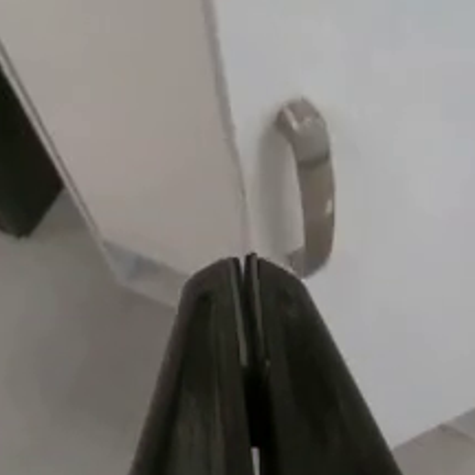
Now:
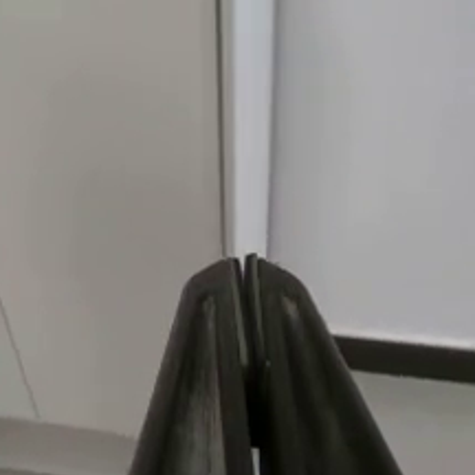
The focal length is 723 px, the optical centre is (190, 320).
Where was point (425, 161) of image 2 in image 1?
out of view
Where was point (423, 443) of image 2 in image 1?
out of view
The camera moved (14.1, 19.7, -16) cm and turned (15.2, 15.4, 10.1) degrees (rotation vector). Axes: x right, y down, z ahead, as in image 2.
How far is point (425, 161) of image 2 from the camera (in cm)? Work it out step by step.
Same point in image 1: out of view, so can't triangulate
Estimated depth ≈ 95.6 cm
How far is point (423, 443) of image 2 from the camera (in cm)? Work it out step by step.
Same point in image 1: out of view, so can't triangulate
Estimated depth ≈ 110.7 cm
